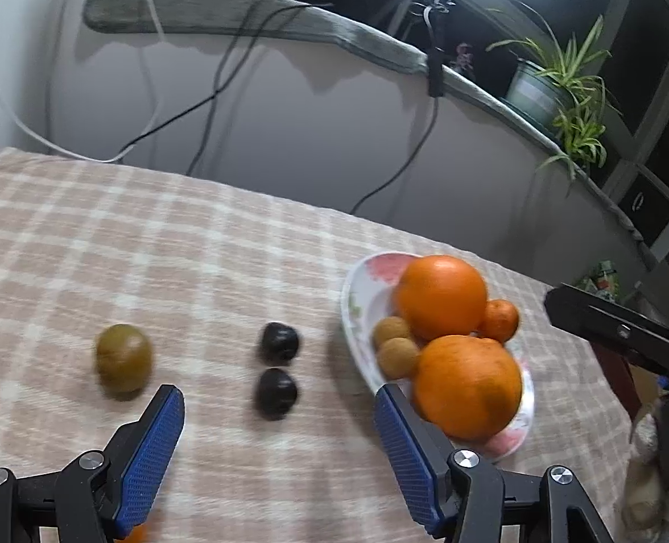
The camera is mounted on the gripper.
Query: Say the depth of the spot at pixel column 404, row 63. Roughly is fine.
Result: 39 cm.
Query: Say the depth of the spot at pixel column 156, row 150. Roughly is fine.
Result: 42 cm.
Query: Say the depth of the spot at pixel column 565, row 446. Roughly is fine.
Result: 26 cm.
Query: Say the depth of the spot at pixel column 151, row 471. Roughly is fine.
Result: 7 cm.
